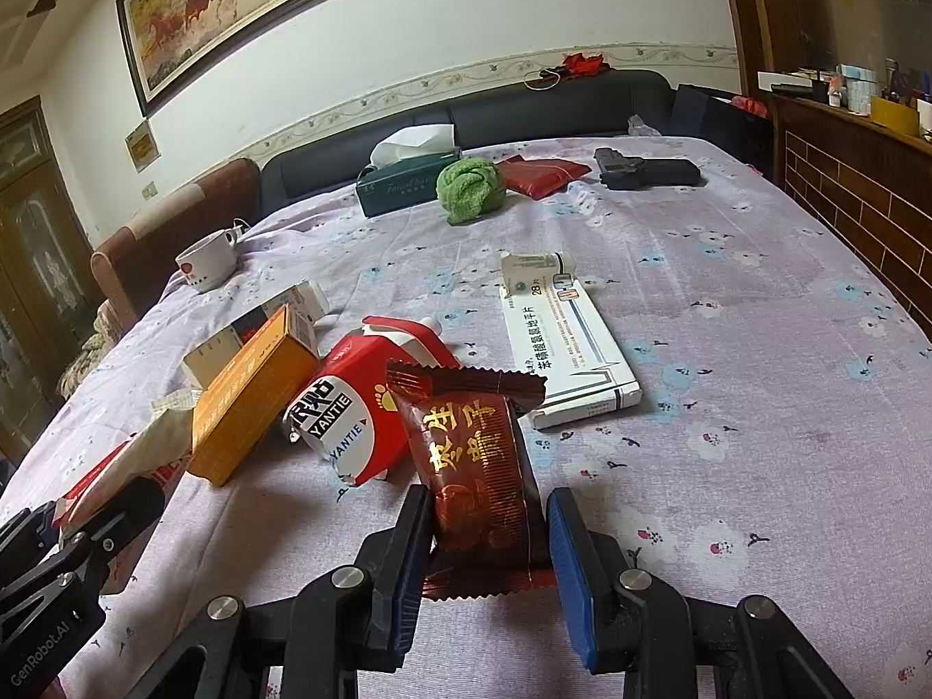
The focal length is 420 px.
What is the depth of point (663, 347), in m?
0.207
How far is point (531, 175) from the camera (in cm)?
45.2
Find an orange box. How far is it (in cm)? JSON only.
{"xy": [274, 364], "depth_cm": 18.4}
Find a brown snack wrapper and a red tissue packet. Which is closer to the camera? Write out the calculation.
Brown snack wrapper: pixel (461, 427), depth ≈ 11.8 cm
Red tissue packet: pixel (537, 178), depth ≈ 43.9 cm
Compare the depths: 11.8 < 43.9
Closer: brown snack wrapper
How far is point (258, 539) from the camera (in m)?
0.168
